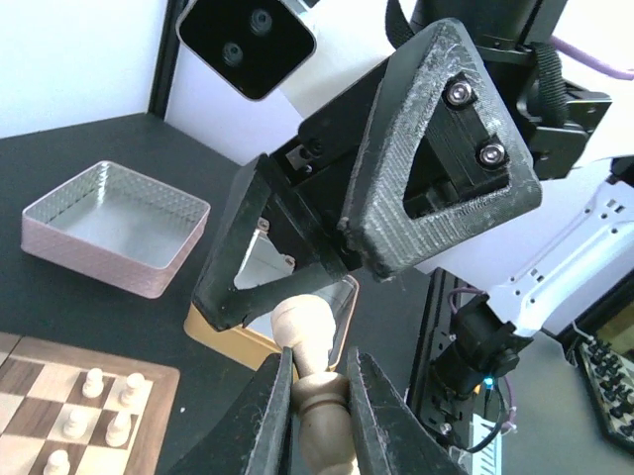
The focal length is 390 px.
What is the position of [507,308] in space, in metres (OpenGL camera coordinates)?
(0.225, -0.081, -0.460)

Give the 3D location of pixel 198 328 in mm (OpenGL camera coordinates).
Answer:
(-136, -100, -440)

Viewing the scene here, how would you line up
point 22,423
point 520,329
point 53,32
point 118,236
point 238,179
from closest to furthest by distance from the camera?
point 238,179 → point 22,423 → point 520,329 → point 118,236 → point 53,32

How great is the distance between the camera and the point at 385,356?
1.834ft

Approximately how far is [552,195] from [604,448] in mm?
420

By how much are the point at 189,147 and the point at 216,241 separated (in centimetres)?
73.2

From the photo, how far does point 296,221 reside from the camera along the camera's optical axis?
16.9cm

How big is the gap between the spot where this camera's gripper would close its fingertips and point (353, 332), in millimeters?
489

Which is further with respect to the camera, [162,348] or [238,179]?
[162,348]

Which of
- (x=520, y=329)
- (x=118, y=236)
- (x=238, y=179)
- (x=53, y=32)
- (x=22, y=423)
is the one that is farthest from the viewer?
(x=53, y=32)

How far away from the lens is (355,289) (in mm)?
566

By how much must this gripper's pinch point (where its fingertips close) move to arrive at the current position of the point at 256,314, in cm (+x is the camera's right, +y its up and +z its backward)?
(-2.3, 0.7, -4.3)

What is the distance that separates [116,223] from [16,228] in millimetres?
114

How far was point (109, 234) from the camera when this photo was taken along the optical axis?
1.721 ft

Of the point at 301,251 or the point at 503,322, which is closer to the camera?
the point at 301,251

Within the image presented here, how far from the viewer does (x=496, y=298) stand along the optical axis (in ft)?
1.551

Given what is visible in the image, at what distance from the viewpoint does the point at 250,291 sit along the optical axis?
0.138 metres

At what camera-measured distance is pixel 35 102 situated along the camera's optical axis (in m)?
0.632

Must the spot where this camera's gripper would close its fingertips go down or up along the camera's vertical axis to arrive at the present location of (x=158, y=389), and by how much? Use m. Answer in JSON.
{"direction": "down", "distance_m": 0.108}

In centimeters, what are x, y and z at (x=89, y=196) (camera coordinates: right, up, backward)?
(-33.2, 6.4, -55.9)

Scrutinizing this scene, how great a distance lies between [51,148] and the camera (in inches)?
24.44

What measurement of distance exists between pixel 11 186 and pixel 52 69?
23.3 cm

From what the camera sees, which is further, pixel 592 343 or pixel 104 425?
pixel 592 343

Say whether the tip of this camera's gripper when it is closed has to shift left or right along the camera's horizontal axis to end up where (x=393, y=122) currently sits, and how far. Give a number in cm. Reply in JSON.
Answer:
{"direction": "right", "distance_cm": 1.8}

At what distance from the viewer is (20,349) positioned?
0.340 m

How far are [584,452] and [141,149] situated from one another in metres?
0.884

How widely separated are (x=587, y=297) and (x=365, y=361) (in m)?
0.846
